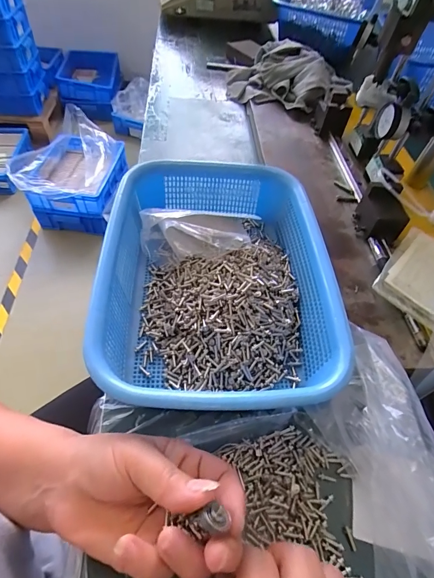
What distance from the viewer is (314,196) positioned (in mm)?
479

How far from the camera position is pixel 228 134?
595 millimetres

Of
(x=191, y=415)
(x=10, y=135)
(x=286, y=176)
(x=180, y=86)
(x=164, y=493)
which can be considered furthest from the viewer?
(x=10, y=135)

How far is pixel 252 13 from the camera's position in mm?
852

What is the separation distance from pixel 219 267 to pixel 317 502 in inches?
8.56

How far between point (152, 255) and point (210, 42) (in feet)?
2.812

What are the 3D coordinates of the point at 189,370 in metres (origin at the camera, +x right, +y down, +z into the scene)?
(-0.025, 0.074, 0.305)

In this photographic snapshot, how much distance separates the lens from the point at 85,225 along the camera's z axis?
1415 millimetres

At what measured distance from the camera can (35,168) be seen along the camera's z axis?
1.384 meters

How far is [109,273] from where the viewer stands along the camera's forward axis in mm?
300

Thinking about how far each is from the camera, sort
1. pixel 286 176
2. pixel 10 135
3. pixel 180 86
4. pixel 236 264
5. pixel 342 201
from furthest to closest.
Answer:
1. pixel 10 135
2. pixel 180 86
3. pixel 342 201
4. pixel 286 176
5. pixel 236 264

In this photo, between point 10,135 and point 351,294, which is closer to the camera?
point 351,294

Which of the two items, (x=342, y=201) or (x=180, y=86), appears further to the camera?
(x=180, y=86)

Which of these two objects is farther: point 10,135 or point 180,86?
point 10,135

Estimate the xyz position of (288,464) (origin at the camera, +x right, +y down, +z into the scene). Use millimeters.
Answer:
(57, 141, 271)

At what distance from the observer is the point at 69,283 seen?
1.329 meters

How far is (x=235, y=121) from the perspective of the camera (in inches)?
24.28

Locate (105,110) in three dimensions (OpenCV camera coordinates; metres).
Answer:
(-0.665, -1.062, 2.000)

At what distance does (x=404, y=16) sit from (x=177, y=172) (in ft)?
0.894

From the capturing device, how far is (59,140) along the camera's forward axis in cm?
147.0

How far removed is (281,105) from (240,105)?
0.086 metres

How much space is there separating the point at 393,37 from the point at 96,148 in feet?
4.228

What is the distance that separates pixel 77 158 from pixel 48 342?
88.8cm
